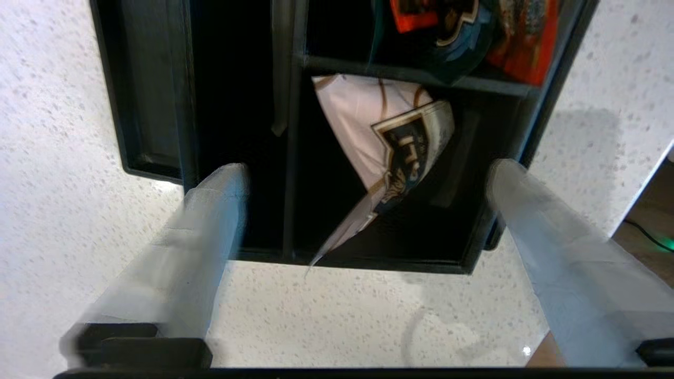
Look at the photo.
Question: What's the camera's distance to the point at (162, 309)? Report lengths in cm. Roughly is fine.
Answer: About 8 cm.

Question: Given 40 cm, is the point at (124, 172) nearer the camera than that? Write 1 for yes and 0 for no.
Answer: 1

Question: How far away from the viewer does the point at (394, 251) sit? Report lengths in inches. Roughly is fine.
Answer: It's 6 in away.

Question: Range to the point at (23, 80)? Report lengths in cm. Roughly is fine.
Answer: I'd estimate 24 cm.

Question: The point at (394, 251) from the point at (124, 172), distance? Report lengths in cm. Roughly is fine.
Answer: It comes to 23 cm.

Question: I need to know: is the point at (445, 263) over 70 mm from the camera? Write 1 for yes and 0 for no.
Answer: 1

